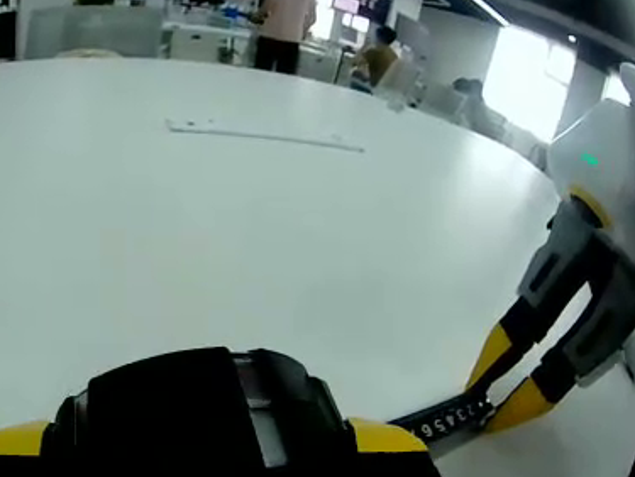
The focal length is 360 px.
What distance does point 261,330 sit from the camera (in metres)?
0.198

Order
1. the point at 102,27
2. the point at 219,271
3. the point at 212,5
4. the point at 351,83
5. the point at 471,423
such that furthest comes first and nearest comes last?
the point at 212,5 → the point at 351,83 → the point at 102,27 → the point at 219,271 → the point at 471,423

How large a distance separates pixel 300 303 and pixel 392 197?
24.4 cm

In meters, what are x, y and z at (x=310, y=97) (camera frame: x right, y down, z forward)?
(-0.002, -0.334, 0.818)

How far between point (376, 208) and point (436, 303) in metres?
0.137

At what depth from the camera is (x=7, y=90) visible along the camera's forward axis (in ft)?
1.358

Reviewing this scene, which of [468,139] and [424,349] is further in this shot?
[468,139]

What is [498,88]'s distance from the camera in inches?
198.35

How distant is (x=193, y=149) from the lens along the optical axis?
1.211 feet

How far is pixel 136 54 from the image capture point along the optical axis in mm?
880

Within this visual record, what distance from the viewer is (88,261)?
0.191m

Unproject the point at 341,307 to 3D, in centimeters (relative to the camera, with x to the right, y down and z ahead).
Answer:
(1.7, 4.5, 23.7)

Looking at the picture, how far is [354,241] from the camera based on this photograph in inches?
12.32

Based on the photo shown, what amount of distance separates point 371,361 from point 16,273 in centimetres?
22.3

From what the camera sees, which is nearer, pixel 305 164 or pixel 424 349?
pixel 424 349

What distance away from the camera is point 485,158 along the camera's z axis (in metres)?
0.978

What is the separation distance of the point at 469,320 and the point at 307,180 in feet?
0.717

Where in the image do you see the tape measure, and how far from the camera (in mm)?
[193, 457], 58 mm
